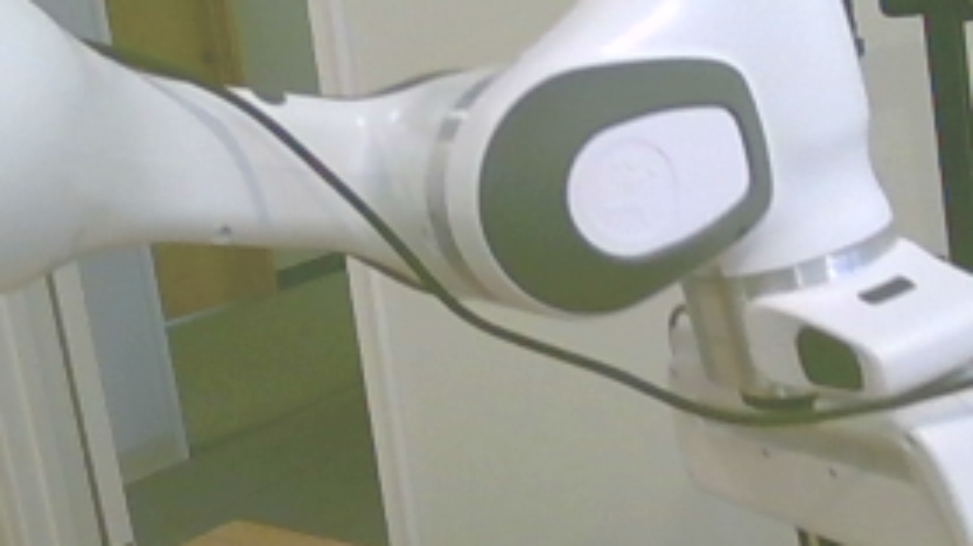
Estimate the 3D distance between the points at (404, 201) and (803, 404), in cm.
17.6
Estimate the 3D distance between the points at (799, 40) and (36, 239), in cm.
27.5
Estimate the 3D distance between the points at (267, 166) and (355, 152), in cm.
4.0
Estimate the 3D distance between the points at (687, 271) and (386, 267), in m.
0.146
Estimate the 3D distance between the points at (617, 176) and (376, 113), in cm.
14.0
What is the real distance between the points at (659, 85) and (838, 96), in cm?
8.0
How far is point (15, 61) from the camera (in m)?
0.399
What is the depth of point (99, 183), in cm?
44.9
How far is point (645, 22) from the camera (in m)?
0.486
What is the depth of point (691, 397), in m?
0.635
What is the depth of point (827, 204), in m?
0.513
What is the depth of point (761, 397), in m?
0.558
